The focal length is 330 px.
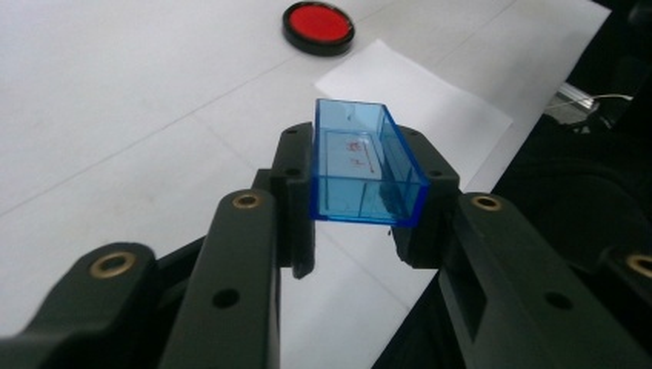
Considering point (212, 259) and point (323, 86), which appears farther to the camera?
point (323, 86)

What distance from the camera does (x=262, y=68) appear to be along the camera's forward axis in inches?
11.11

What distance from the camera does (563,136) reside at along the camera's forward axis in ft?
1.127

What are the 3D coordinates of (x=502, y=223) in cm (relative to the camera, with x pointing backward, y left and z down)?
(-7.3, -3.8, 0.8)

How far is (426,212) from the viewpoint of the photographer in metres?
0.089

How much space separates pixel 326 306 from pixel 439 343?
7.4 centimetres

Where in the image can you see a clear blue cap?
[363,163]

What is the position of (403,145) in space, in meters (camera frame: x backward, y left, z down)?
(-0.101, -0.023, -0.012)

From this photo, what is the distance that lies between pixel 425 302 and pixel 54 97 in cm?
28.3

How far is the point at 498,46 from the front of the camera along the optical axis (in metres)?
0.371

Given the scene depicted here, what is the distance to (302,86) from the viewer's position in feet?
0.916

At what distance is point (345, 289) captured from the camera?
19.6 cm

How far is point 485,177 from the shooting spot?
26.5cm

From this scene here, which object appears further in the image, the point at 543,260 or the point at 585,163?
the point at 585,163

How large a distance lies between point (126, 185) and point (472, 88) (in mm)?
304

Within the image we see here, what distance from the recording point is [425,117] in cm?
28.7

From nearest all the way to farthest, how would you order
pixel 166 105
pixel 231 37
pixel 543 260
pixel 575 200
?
pixel 543 260
pixel 166 105
pixel 575 200
pixel 231 37

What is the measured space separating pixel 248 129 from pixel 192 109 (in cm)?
4.4
